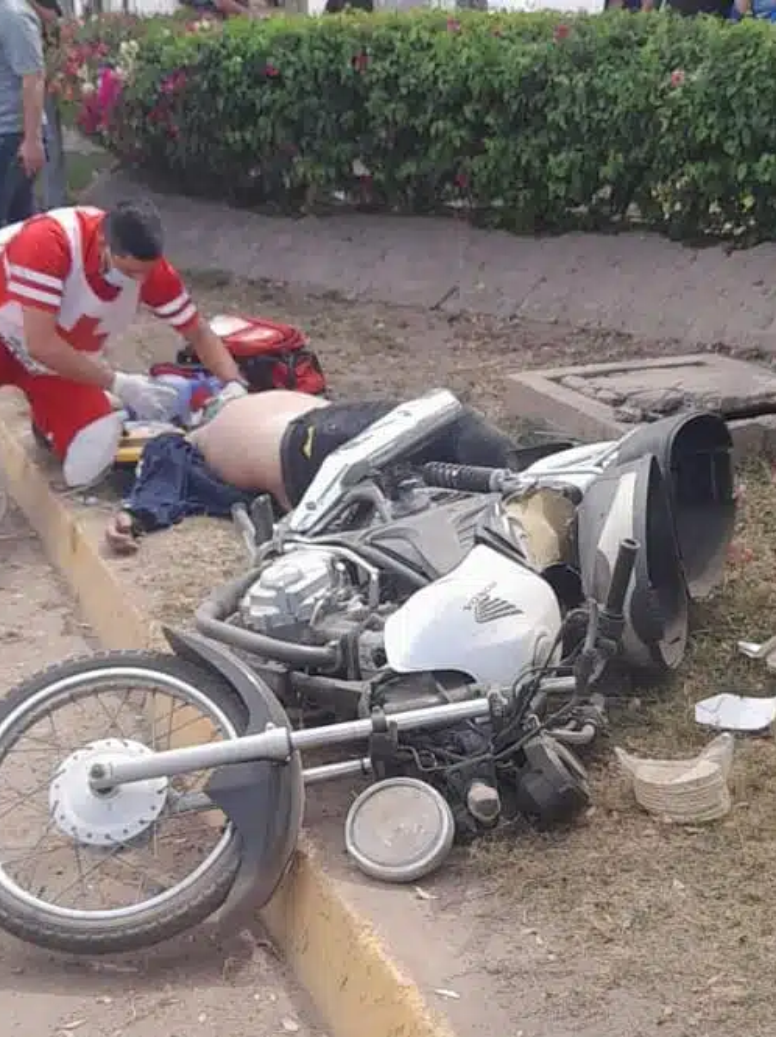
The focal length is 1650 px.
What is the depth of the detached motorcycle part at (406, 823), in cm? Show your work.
Edges: (343, 830), (455, 830)
Real span ≈ 24.0 cm
Span in pixels = 455 - 343 = 112 px
Distance from the camera = focal length × real span / span in pixels = 1650 × 24.0 / 112 = 353.6 cm
